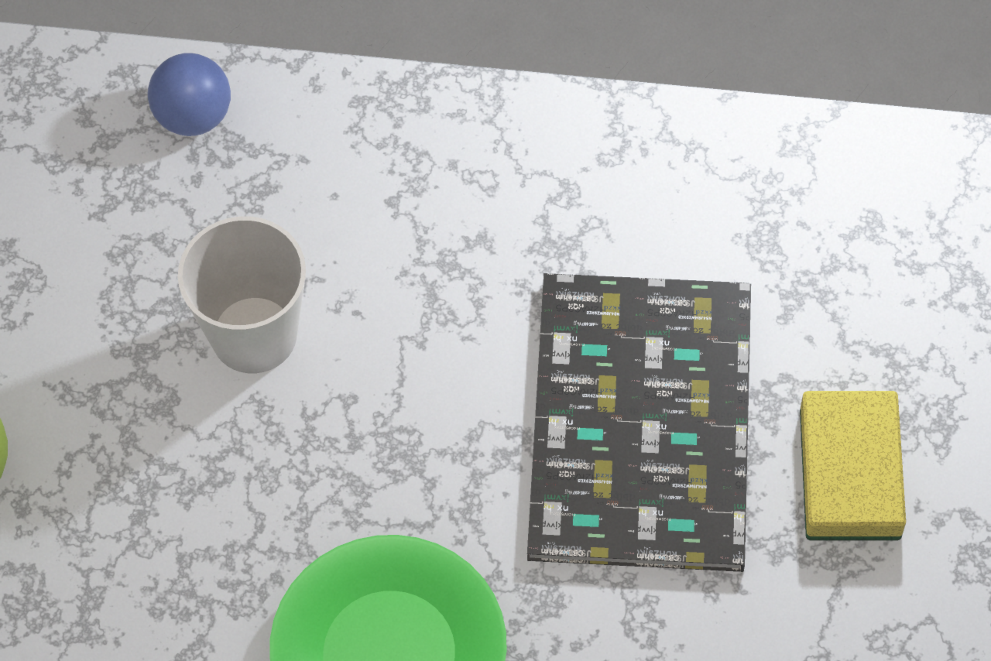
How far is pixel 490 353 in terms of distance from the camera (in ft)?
6.261

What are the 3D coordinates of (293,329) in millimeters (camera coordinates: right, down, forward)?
(-132, -1, 1873)

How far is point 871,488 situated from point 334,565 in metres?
0.346

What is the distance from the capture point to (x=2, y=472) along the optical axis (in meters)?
1.842

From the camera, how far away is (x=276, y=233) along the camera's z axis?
1.855 metres

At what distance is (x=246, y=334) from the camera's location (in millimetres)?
1829

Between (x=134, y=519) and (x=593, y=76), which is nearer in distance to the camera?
(x=134, y=519)

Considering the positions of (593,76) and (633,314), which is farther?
(593,76)

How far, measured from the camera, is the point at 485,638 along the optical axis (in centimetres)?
180.3

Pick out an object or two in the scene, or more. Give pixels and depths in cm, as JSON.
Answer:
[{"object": "sponge", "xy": [852, 465], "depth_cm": 183.9}, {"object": "book", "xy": [641, 423], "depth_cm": 187.0}]

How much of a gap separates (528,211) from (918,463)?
316mm

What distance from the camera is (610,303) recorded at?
1.910 meters

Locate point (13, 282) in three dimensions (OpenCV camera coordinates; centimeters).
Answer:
(-32.5, -3.2, 193.7)

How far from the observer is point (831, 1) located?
9.779ft

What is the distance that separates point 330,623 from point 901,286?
0.447 metres

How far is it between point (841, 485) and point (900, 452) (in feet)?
0.148

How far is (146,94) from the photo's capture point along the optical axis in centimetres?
200.2
